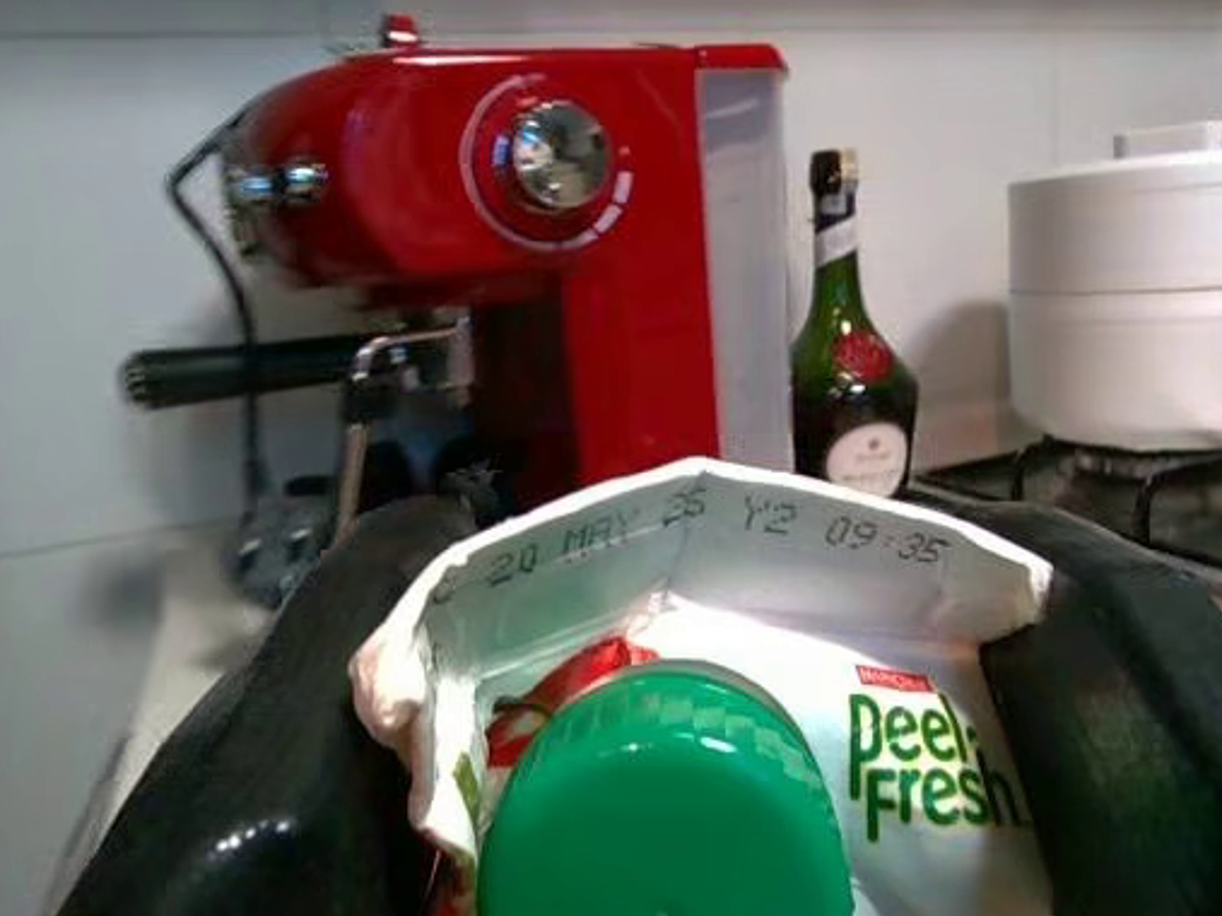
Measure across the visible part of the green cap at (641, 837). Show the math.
Physical span ≈ 2.4 cm
Endpoints: (485, 837), (839, 837)
Span in the image = 839 - 485 = 354 px
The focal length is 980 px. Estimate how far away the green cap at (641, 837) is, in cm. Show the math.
Distance = focal length · physical span / span in the image = 980 · 2.4 / 354 = 6.6 cm
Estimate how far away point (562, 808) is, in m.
0.064
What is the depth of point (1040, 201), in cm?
58.7
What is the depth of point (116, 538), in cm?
54.4
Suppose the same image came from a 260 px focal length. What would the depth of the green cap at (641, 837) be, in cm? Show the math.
Distance = focal length · physical span / span in the image = 260 · 2.4 / 354 = 1.8 cm
